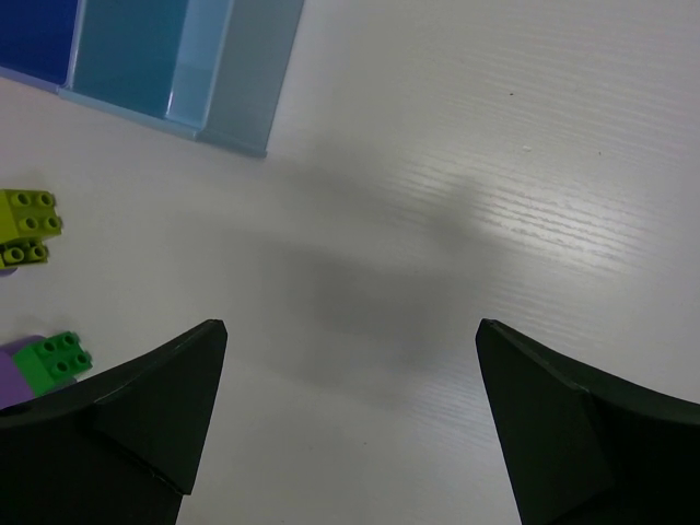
[INFO] the dark green lego at (55, 360) lateral side relative to the gripper: Left
[INFO] range to the yellow-green brick at (27, 212) from gripper tips: 25 centimeters
[INFO] the blue bin at (188, 68) forward offset from the gripper tips along the tool axis: 18 centimeters
